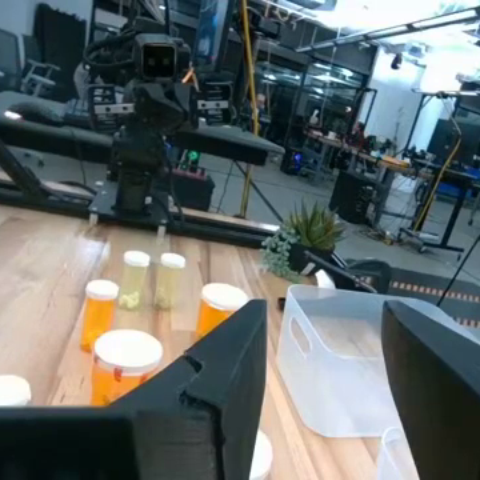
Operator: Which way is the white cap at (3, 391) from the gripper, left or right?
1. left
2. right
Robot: 1.
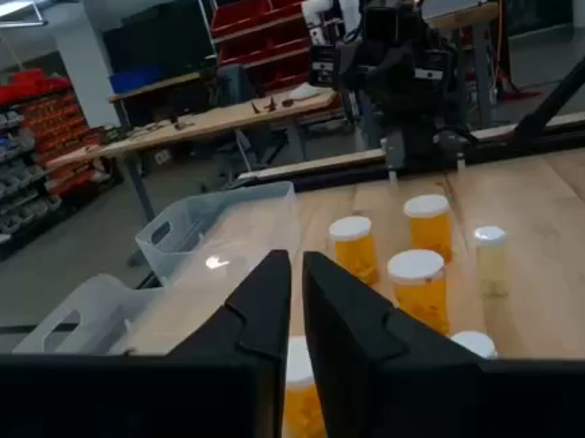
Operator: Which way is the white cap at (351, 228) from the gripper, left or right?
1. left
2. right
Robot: 2.
